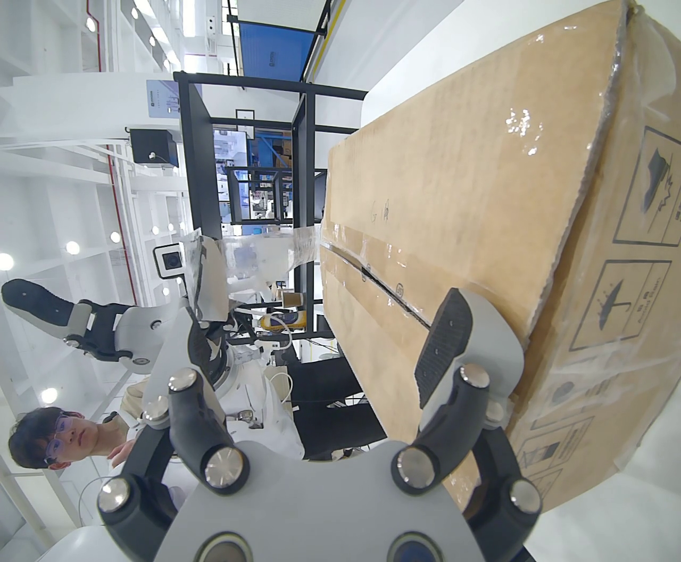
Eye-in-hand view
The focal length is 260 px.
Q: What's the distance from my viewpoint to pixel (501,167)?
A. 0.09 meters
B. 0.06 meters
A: A
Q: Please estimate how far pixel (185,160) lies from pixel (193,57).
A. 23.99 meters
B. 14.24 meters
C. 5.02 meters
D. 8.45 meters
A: C
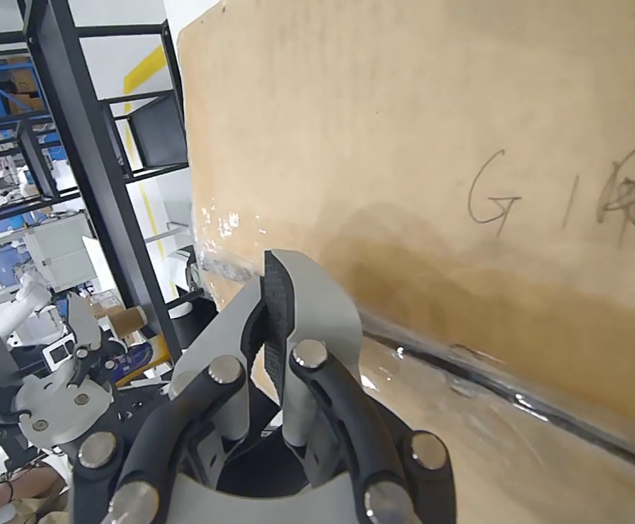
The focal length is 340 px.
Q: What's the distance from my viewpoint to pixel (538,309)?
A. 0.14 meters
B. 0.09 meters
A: B
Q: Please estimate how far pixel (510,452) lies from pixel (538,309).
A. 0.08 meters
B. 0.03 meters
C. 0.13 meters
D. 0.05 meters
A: D
